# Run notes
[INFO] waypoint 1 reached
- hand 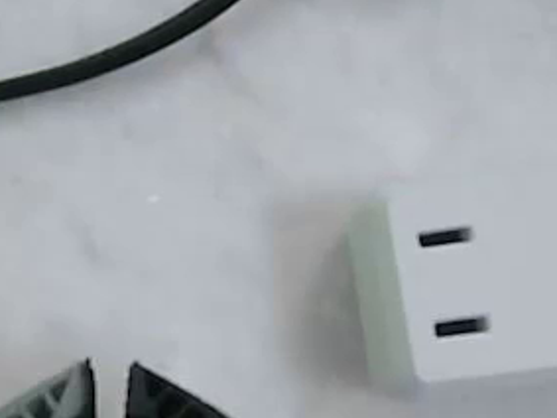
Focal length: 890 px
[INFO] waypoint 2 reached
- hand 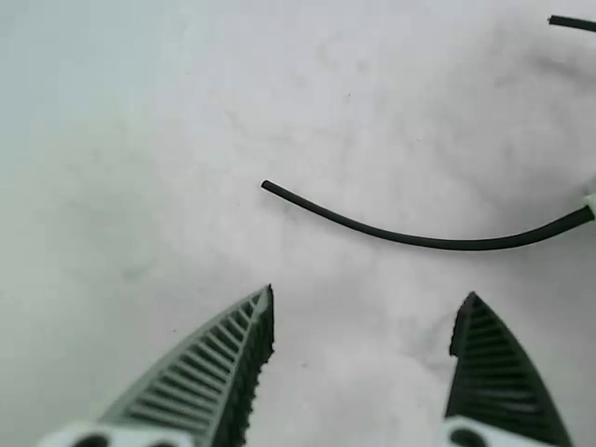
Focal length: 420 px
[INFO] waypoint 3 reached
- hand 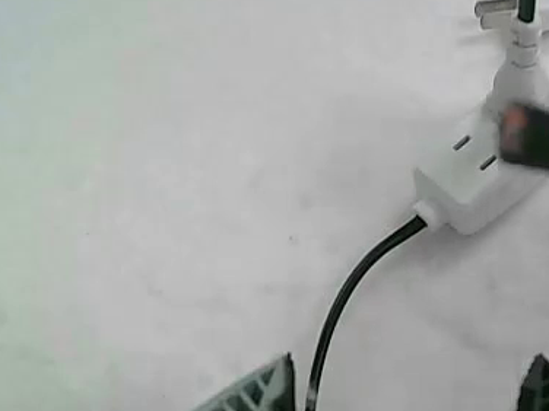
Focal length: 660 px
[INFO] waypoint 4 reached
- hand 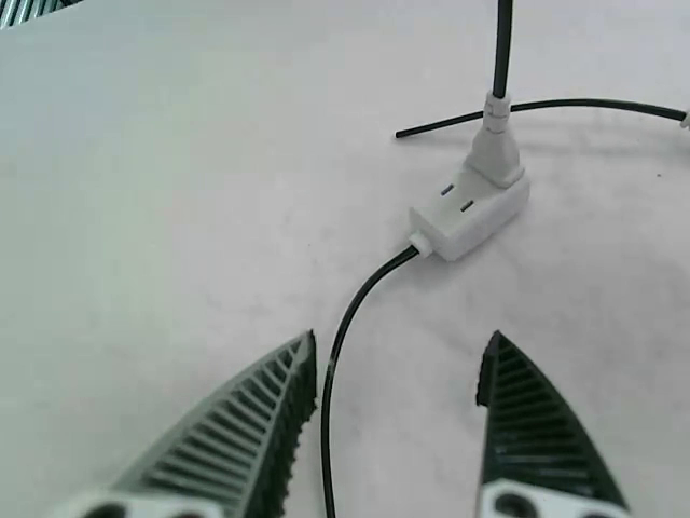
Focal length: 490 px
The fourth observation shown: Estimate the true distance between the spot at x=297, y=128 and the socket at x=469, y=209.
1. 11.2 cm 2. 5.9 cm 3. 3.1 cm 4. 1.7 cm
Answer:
1.
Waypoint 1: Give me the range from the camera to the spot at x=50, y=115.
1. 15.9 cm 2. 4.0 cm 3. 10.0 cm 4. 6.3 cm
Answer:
1.
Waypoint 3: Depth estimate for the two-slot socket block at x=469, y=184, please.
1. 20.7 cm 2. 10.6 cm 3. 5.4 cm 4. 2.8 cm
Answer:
1.
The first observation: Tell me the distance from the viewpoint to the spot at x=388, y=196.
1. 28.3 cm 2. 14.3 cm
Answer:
2.
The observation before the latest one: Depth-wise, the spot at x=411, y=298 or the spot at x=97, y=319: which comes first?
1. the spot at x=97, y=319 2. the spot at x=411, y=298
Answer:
2.
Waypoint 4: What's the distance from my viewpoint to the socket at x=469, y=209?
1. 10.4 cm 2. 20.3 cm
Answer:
2.
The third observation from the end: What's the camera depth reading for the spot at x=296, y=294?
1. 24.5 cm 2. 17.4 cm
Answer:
2.
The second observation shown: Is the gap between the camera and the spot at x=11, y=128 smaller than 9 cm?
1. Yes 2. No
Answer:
2.
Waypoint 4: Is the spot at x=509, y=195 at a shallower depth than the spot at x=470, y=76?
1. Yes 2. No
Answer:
1.
